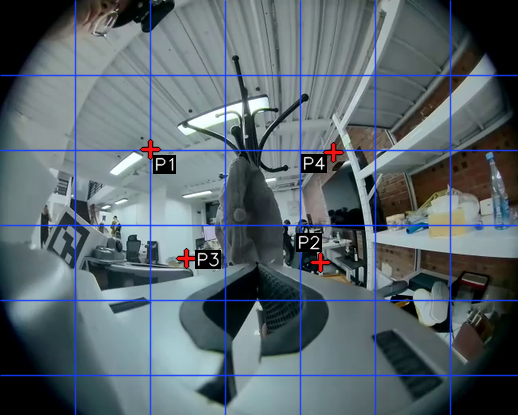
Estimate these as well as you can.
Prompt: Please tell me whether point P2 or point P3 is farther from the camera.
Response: point P3

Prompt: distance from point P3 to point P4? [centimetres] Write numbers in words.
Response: five hundred seventy-four centimetres

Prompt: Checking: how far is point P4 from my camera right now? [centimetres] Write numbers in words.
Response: two hundred five centimetres

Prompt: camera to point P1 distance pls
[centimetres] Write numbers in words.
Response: one hundred ninety-four centimetres

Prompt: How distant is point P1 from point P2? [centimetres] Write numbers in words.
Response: three hundred eighty-eight centimetres

